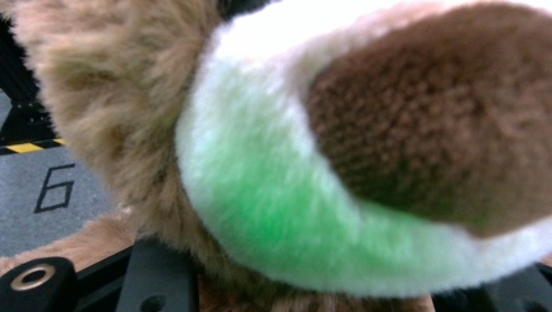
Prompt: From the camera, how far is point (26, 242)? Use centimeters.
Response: I'd say 94.5 cm.

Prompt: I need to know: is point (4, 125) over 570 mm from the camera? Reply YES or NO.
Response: YES

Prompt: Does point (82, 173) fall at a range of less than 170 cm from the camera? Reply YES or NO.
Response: YES

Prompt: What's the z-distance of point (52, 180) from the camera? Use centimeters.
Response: The depth is 110.3 cm.

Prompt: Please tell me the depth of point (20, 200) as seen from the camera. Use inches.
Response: Roughly 40.9 in.

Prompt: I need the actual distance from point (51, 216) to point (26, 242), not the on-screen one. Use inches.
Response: About 4.0 in.

